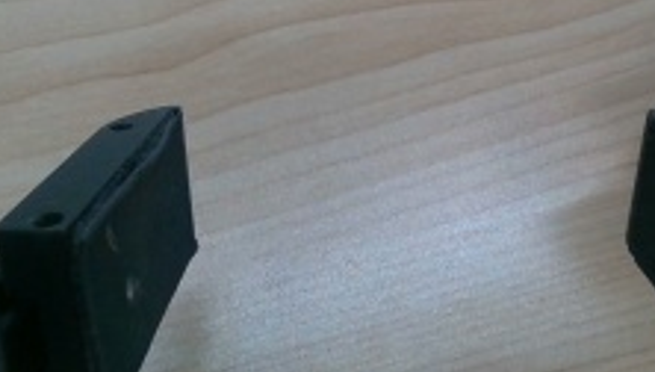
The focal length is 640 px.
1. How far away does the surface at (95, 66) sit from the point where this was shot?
15.1 centimeters
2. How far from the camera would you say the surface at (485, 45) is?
16.7 centimeters
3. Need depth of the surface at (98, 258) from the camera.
7.6 centimeters
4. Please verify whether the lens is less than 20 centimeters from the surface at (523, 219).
yes
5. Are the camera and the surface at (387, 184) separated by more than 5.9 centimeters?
yes
